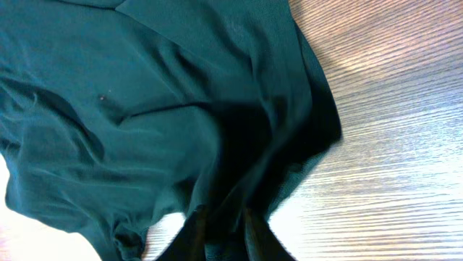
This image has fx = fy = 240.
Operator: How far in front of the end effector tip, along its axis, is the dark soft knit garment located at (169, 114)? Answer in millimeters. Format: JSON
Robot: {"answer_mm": 195}
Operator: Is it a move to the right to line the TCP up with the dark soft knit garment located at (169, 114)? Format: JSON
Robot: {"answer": false}
